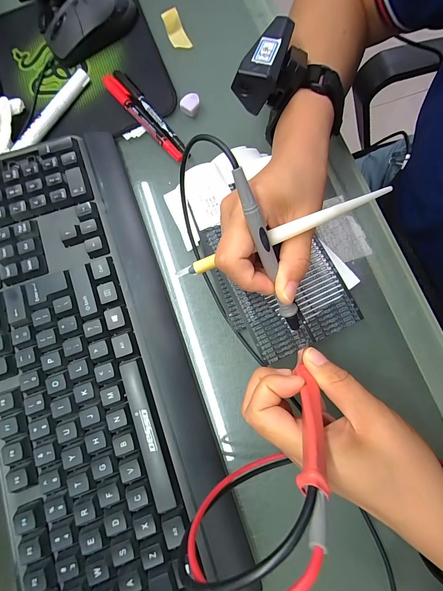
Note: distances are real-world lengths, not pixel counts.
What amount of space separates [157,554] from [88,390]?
0.13m

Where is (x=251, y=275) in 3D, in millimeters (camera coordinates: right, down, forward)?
(20, -13, 181)

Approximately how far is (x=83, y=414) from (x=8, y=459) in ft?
0.20

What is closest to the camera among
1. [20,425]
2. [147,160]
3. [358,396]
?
[358,396]

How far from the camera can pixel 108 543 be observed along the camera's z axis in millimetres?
200

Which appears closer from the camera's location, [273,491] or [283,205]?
[283,205]

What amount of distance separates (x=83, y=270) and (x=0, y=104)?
0.23 metres

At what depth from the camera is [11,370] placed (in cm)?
22.9

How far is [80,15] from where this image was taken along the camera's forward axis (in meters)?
0.32

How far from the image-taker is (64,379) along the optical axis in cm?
22.6

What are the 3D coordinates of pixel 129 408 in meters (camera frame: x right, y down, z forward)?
(-0.074, 0.090, 0.223)

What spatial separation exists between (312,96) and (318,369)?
0.691 feet

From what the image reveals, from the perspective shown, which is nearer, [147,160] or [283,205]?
[283,205]

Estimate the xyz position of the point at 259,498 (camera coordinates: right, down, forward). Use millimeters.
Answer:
(31, 169, 231)

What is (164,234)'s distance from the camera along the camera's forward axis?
284mm

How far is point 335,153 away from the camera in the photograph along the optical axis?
0.939 feet

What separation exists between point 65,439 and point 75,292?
0.12 meters

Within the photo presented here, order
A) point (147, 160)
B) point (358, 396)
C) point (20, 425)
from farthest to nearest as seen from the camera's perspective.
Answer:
point (147, 160), point (20, 425), point (358, 396)

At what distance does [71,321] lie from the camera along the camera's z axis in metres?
0.24

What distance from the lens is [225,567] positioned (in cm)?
21.3

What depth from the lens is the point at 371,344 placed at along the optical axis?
0.24 metres

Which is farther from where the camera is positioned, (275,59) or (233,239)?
(275,59)
